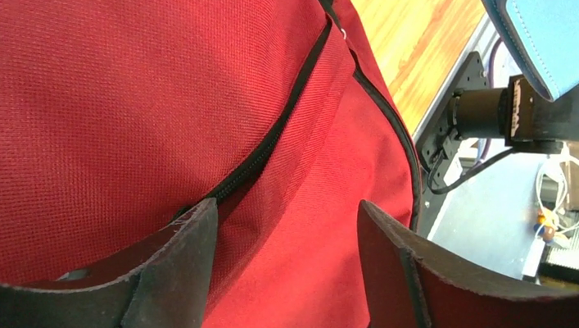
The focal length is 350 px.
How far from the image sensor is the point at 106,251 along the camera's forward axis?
12.4 cm

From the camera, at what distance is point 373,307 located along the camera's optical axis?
11.2 cm

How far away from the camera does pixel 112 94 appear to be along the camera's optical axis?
11.7 cm

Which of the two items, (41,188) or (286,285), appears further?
(286,285)

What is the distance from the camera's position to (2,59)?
0.313 feet

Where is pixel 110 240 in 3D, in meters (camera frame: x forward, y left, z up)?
(0.124, 0.063, -0.027)

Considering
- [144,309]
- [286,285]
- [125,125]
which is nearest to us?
[144,309]

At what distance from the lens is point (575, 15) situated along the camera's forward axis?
0.139m

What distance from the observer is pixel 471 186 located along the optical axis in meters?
0.526

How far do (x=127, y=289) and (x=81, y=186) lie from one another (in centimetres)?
6.6

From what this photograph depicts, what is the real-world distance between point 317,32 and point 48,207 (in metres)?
0.155

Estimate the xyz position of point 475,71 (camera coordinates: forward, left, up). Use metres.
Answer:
(0.493, -0.261, 0.129)

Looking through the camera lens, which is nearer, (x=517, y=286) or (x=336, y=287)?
(x=517, y=286)

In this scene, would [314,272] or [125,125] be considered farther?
[314,272]

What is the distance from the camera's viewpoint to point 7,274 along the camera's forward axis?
102mm

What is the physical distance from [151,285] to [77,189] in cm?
6.0

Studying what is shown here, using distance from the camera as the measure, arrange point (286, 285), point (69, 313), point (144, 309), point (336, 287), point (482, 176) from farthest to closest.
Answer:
1. point (482, 176)
2. point (336, 287)
3. point (286, 285)
4. point (144, 309)
5. point (69, 313)

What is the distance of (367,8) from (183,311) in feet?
1.109

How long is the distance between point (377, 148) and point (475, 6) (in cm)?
35.6

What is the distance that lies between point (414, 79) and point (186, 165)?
0.346m

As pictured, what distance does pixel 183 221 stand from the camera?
0.112 m

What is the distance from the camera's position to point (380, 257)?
0.103 meters

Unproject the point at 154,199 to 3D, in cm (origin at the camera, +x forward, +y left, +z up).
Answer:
(13.3, 5.1, -1.3)
